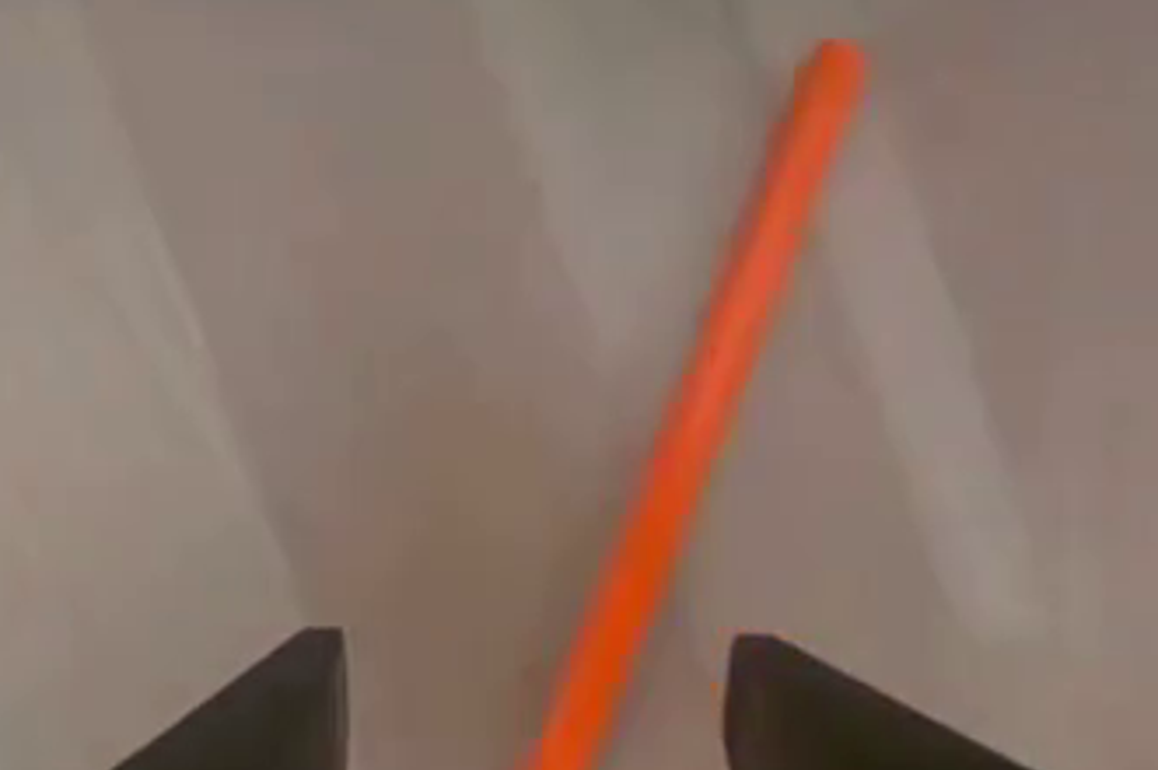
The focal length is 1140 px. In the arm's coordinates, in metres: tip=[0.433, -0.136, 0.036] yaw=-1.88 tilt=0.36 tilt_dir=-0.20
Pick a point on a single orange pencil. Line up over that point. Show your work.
Single orange pencil: pixel (634, 582)
Going straight down, the gripper lands at: (524, 669)
Error right in the image ~ 0.014 m
Error up in the image ~ 0.012 m
Image right, in the arm's axes = (cos(yaw), sin(yaw)) = (cos(-1.88), sin(-1.88)) = (-0.304, -0.953)
Image up, in the arm's axes = (-sin(yaw), cos(yaw)) = (0.953, -0.304)
Move = error right * image right + error up * image up = 0.014 * (-0.304, -0.953) + 0.012 * (0.953, -0.304) = (0.007, -0.017) m
Target = tip + move = (0.433, -0.136) + (0.007, -0.017) = (0.440, -0.153) m
Distance to move = sqrt(0.007**2 + (-0.017)**2) = 0.018 m
Lined up before the move (within 0.02 m)? 0.018 < 0.02, so yes
